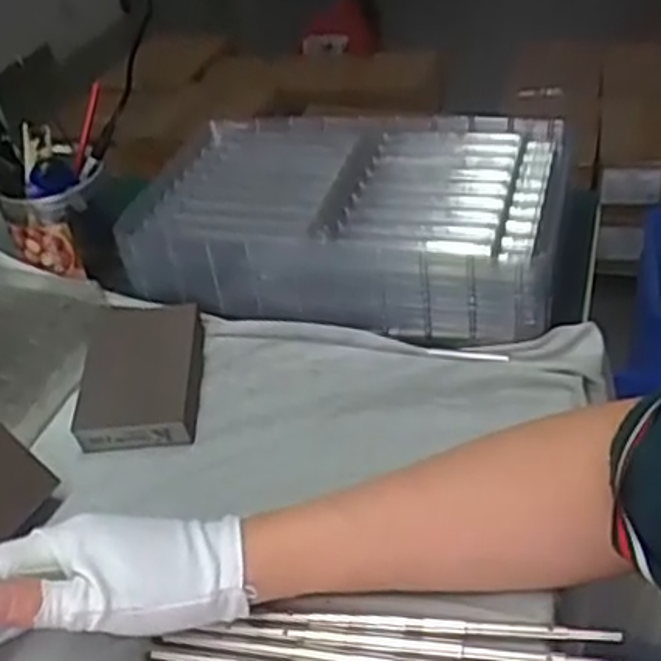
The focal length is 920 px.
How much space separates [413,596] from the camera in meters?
0.432

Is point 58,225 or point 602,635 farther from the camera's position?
point 58,225

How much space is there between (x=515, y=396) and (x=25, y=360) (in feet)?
1.007

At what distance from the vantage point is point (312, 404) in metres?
0.555

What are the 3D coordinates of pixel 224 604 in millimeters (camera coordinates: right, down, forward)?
(-48, 123, 409)

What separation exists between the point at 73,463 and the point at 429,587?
23.0 centimetres

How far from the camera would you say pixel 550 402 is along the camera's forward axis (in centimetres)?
54.0

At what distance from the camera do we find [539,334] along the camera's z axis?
0.561 metres

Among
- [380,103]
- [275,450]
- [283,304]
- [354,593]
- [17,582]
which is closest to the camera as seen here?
[17,582]

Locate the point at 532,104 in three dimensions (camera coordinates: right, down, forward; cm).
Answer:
(45.7, -50.9, 208.5)

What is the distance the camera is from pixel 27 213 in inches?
24.70

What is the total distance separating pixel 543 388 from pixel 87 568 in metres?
0.281

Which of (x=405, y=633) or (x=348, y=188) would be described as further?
(x=348, y=188)

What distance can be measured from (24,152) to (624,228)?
4.213ft

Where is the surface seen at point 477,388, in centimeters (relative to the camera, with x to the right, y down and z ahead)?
(8.7, 3.4, 54.2)

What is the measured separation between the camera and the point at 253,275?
590 millimetres

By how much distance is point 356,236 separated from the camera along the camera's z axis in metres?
0.569

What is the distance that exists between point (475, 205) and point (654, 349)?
0.898 m

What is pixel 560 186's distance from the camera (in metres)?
0.656

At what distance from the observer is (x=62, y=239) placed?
0.637 meters

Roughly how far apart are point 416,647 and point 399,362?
0.628 ft

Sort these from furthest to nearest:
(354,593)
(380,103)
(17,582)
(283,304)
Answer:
(380,103) > (283,304) > (354,593) > (17,582)

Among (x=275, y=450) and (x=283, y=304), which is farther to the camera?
(x=283, y=304)
